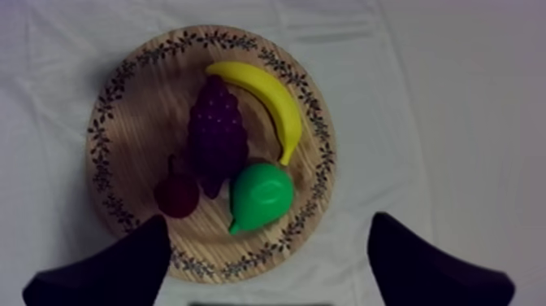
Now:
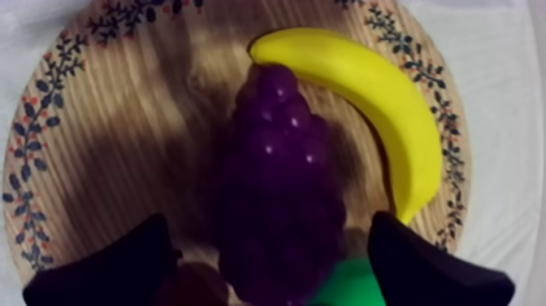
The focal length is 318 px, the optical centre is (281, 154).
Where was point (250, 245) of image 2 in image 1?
[205, 136]
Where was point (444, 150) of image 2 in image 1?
[311, 118]
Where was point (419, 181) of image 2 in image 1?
[287, 125]
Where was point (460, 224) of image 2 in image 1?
[332, 163]
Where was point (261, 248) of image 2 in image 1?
[209, 137]
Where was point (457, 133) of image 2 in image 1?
[319, 109]
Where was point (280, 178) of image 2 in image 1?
[216, 111]
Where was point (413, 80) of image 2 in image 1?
[287, 82]
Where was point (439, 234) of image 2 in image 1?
[317, 167]
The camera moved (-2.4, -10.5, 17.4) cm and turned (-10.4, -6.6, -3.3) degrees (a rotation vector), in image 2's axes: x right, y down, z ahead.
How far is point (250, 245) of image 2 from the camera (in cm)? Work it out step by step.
Match in image 1: (205, 136)
Lens distortion: small
Without the rotation = (205, 136) rotated by (10.4, 6.6, 3.3) degrees = (244, 74)
Shift in y = 74 - 245 = -171 px
Pixels from centre = 74 - 154 = -80 px
Depth = (focal length · move down - pixels from centre · move ahead) / shift = (318 · (-10.5) - (-80) · 17.4) / (-171) = (-3339 - (-1392)) / (-171) = -1947 / (-171) = 11.4 cm
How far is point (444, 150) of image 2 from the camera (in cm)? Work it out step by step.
Match in image 1: (311, 118)
Lens distortion: too large to triangulate
Depth ≈ 19.0 cm
